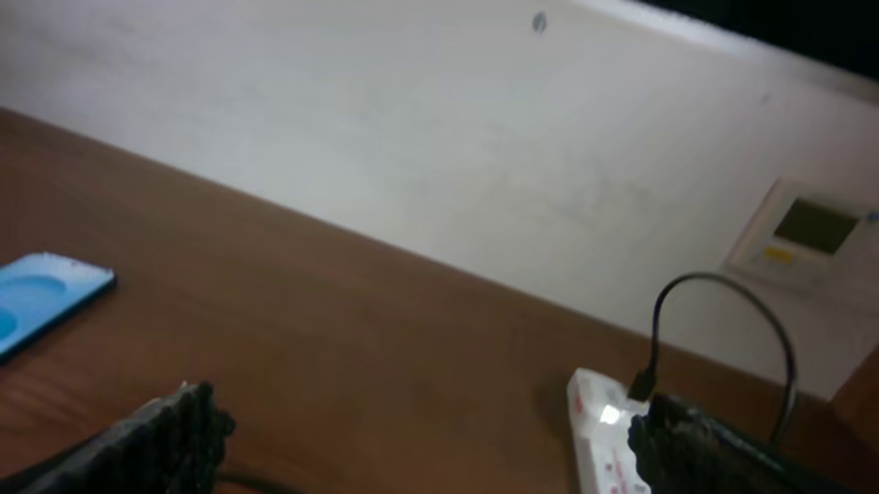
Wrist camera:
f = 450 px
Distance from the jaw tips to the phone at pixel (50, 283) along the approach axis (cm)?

23.9 cm

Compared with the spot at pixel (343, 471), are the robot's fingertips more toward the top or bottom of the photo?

top

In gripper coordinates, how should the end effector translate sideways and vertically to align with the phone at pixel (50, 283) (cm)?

left by 31.4 cm and down by 10.5 cm

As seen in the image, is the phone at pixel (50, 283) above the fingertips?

yes

